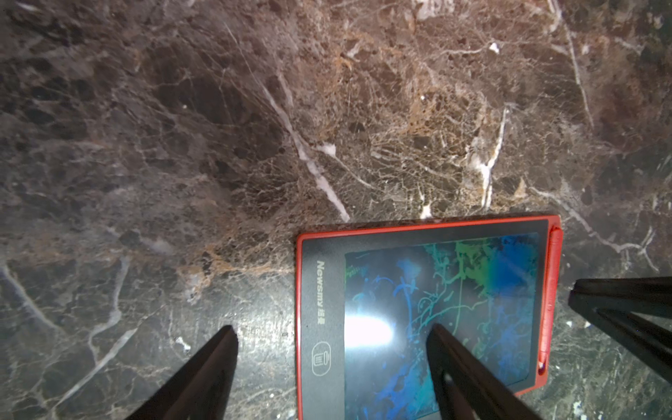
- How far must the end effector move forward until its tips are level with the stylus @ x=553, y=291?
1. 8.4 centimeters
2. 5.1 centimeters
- 1.
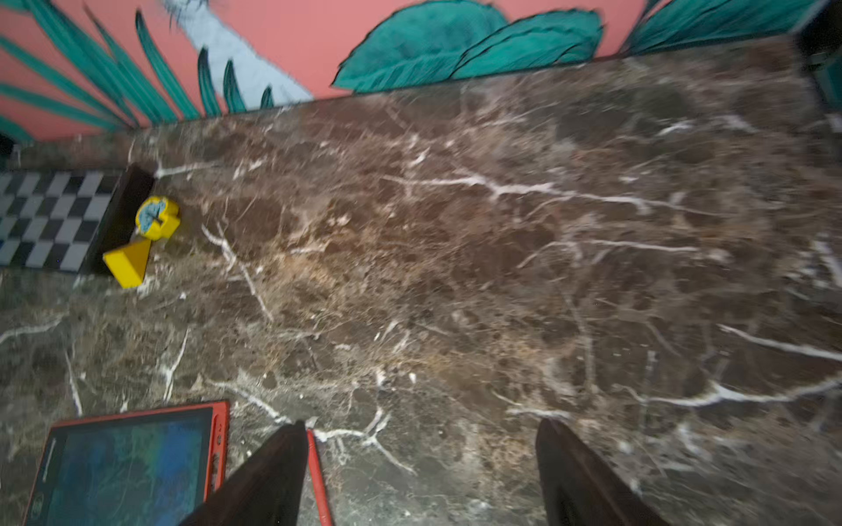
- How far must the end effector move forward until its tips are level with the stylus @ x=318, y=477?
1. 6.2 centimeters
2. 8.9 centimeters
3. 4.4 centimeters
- 2.
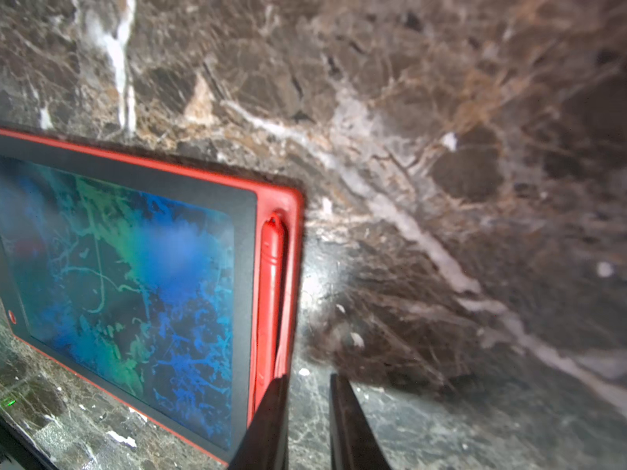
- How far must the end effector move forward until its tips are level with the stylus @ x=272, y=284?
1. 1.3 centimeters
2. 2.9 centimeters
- 1.
